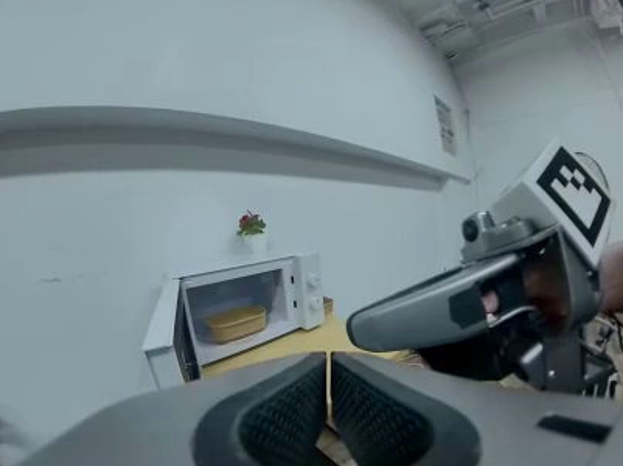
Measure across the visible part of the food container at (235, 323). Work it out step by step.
True size: about 16.3 cm
Edges: (210, 331), (267, 314)
Apparent size = sqrt((267 - 210)^2 + (331 - 314)^2) = 59 px
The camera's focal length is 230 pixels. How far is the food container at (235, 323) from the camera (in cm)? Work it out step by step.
Distance = focal length * true size / apparent size = 230 * 16.3 / 59 = 63.5 cm
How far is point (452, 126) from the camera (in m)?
2.144
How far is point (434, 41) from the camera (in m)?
2.123
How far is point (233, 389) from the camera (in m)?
0.070
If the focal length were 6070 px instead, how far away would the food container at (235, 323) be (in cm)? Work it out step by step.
Distance = focal length * true size / apparent size = 6070 * 16.3 / 59 = 1677.0 cm
